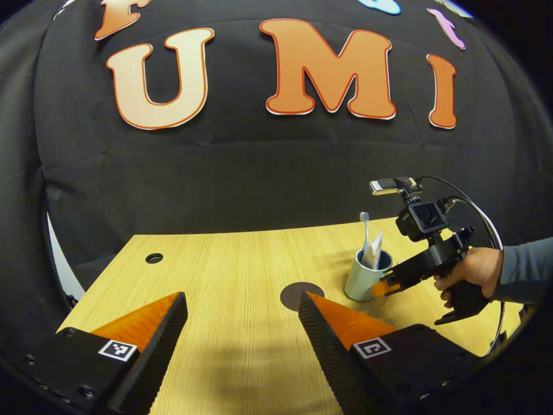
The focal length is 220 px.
In this image, the depth of point <118, 77> is roughly fifteen inches.
The range from the camera to point <204, 234> is twenty-eight inches.
Between point <413, 159> and point <80, 308>, the more distant from the lens is point <413, 159>.
